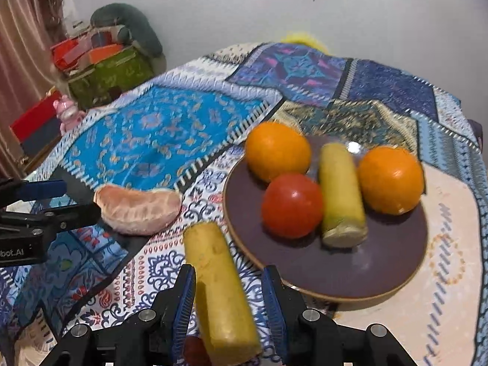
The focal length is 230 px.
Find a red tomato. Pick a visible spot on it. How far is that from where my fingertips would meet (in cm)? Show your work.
Where the fingertips would meet: at (228, 280), depth ≈ 12.9 cm
Red tomato: at (292, 203), depth ≈ 15.1 cm
Ahead = object depth - fingertip depth = 15.1 - 12.9 = 2.2 cm
Right of the fingertips ≈ 4.3 cm
Down from the fingertips ≈ -4.6 cm
Straight-line distance = √(ahead² + right² + down²) = √(2.2² + 4.3² + (-4.6)²) = 6.7 cm
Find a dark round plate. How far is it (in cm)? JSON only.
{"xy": [374, 269], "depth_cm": 14.6}
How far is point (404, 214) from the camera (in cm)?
17.1
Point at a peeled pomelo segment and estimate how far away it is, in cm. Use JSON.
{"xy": [131, 211], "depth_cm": 19.8}
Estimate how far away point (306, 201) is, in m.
0.150
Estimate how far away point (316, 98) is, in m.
0.341
